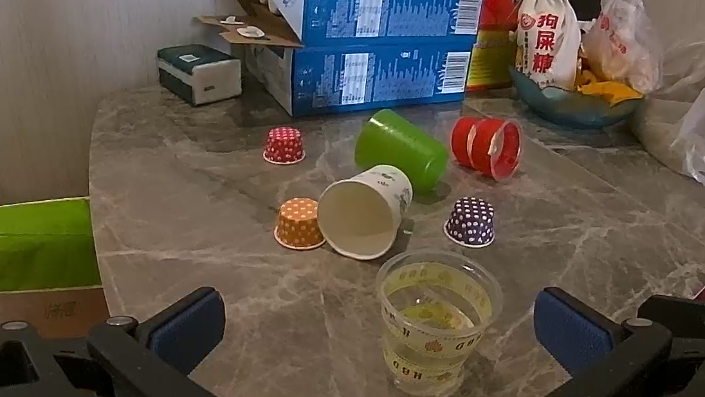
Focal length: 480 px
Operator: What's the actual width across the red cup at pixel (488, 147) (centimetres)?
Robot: 9.1 cm
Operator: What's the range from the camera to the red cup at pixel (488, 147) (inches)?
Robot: It's about 21.2 in away.
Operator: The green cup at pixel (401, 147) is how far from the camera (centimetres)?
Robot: Close to 50.1 cm.
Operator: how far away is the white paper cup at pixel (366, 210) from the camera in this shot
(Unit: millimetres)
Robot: Approximately 398 mm.
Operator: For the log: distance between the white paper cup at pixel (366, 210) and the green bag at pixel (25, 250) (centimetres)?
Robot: roughly 36.2 cm
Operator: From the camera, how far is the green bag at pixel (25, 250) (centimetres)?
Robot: Its depth is about 39.8 cm.
